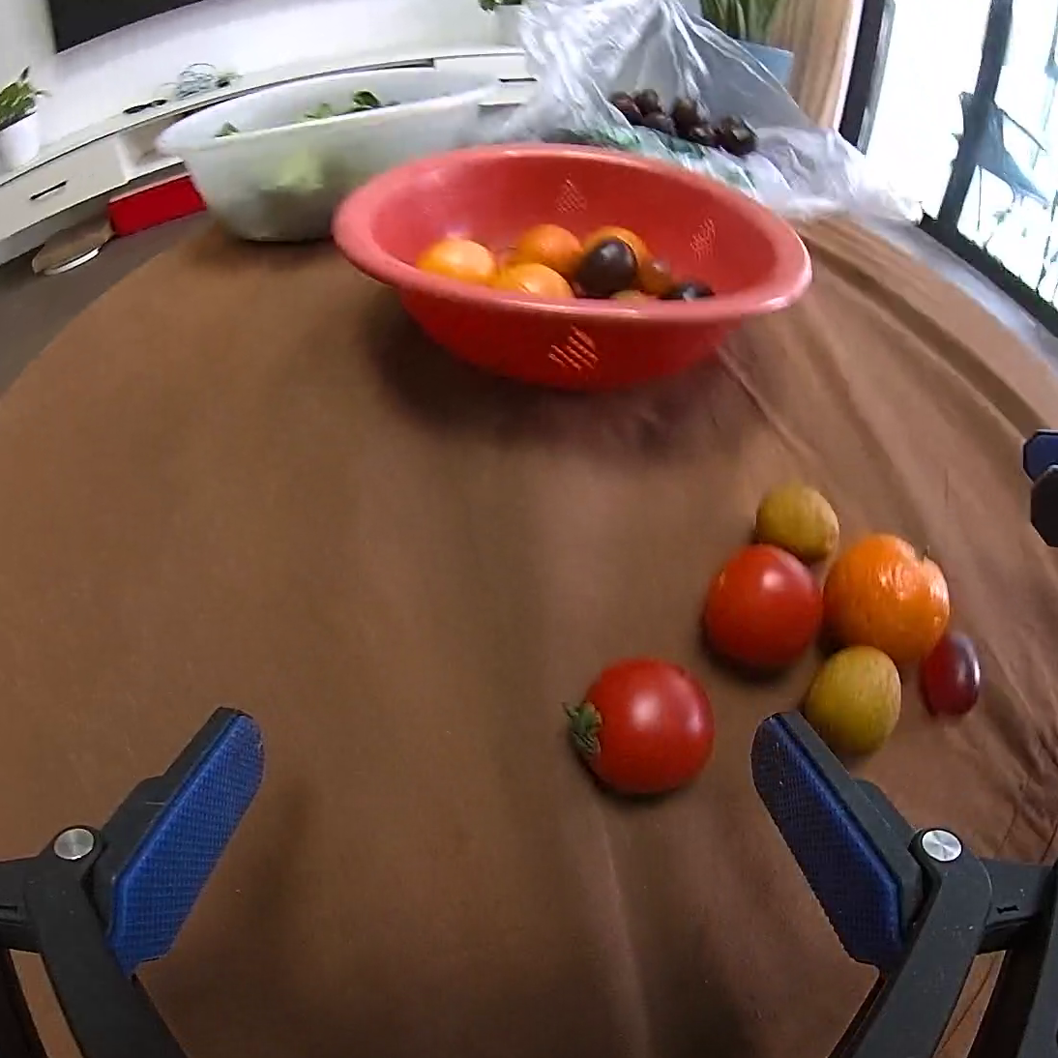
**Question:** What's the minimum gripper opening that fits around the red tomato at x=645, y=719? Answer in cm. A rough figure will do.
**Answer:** 3

